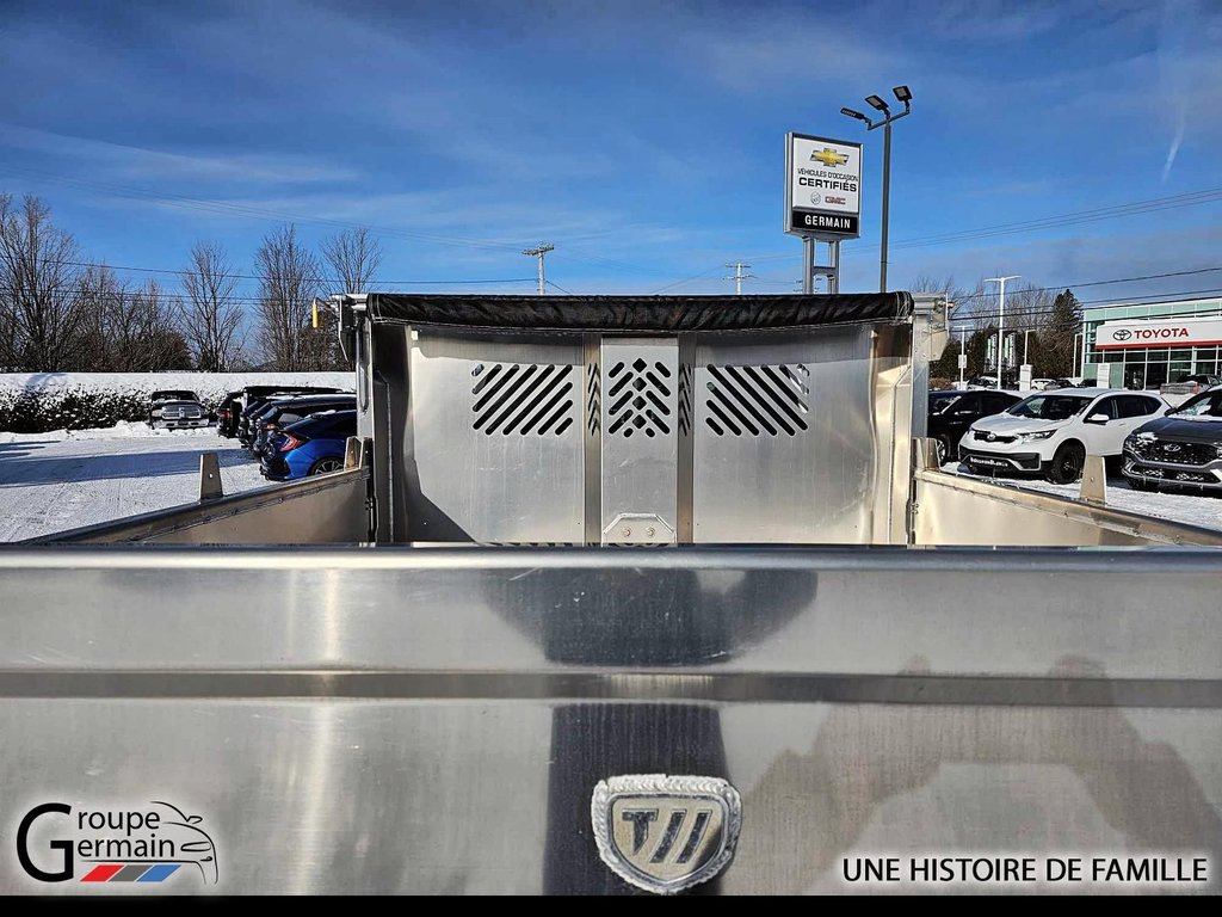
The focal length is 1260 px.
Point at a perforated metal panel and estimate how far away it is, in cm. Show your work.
Position in the image: (646, 435)
Edges: (362, 435), (909, 435)
Size in pixels = 909 - 362 = 547 px
Physical size ≈ 213.4 cm
Depth = focal length · physical size / size in pixels = 1260 · 213.4 / 547 = 491.6 cm
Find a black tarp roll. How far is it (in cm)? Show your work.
Position in the image: (639, 311)
Edges: (370, 311), (909, 311)
Size in pixels = 909 - 370 = 539 px
Physical size ≈ 202.7 cm
Depth = focal length · physical size / size in pixels = 1260 · 202.7 / 539 = 473.8 cm
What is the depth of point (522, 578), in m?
2.684
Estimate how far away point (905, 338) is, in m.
5.050
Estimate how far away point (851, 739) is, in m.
2.676
